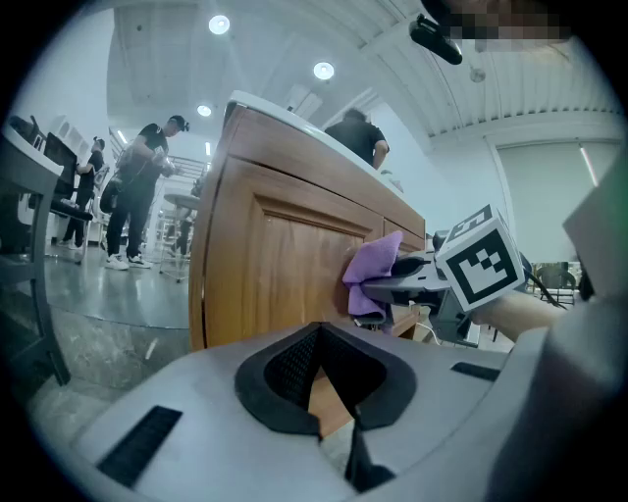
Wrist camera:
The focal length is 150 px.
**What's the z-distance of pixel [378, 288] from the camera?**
Estimated at 18.2 cm.

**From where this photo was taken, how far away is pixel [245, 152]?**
About 13.3 cm.

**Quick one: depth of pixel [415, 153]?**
Somewhere near 213.8 cm.

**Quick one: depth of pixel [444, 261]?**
It's roughly 10.4 cm from the lens.

